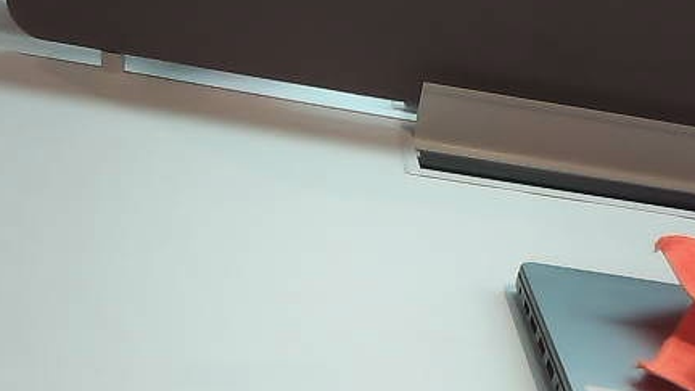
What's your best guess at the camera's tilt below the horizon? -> 23°
